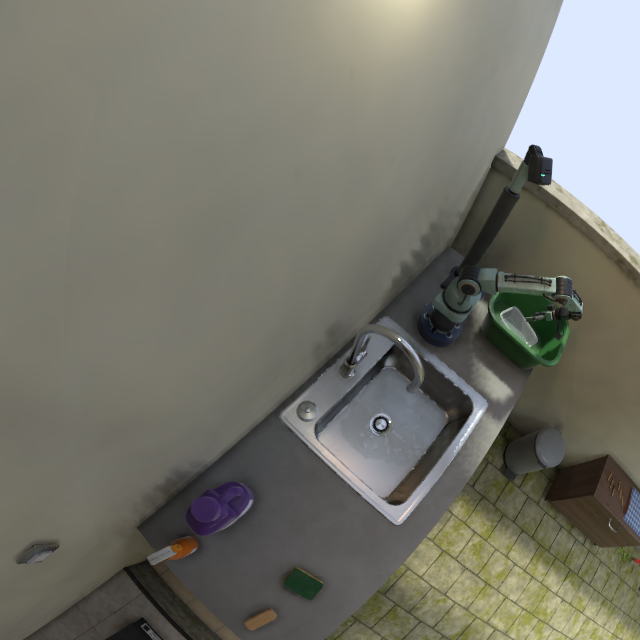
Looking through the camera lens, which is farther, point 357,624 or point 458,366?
point 357,624

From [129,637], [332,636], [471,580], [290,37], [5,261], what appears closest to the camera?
[5,261]

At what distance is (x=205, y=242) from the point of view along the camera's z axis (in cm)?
31.9

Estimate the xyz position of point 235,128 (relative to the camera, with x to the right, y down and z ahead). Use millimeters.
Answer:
(-74, -168, 246)

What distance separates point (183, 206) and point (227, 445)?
2.543 ft

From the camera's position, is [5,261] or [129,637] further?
[129,637]

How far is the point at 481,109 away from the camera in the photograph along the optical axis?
2.032 ft

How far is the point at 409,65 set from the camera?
337 millimetres

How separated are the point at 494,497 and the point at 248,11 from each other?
2.31 m

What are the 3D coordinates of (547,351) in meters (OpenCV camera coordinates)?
(0.902, 0.125, 1.073)

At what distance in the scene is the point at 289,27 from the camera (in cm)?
19.7

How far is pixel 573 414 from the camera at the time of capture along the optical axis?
55.89 inches

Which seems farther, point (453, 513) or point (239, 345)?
point (453, 513)

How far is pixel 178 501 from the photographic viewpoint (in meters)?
0.80

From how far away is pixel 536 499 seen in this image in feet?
5.32

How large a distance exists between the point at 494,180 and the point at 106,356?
1.37m

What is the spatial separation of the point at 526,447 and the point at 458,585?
3.058 feet

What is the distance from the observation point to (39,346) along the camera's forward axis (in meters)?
0.22

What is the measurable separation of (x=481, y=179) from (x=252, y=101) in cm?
115.8

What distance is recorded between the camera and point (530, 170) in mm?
620

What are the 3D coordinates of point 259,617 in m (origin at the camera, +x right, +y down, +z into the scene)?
(-0.165, 0.811, 0.618)

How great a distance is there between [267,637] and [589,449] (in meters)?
2.00

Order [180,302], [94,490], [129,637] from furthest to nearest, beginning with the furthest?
[129,637]
[94,490]
[180,302]
